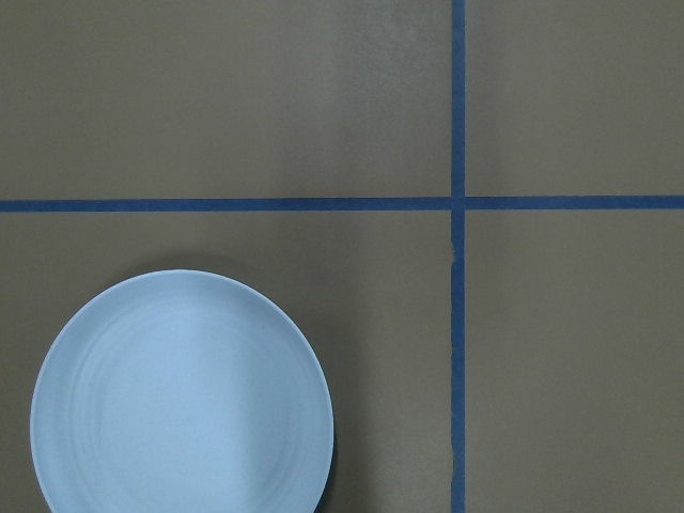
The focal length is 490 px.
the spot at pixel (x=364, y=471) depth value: 37 cm.
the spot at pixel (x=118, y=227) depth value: 40 cm.
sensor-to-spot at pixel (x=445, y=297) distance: 37 cm.
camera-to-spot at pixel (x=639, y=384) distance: 36 cm.
